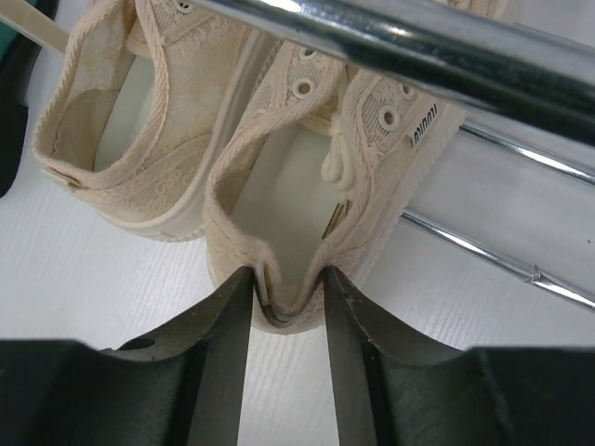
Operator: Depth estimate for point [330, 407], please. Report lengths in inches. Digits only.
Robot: 8.8
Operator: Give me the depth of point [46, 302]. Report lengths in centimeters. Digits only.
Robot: 27.5
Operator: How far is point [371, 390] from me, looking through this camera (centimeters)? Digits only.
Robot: 6.3
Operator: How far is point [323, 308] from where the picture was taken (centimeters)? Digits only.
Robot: 14.9
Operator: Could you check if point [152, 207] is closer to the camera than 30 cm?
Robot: yes
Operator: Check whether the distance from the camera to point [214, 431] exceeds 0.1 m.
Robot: no
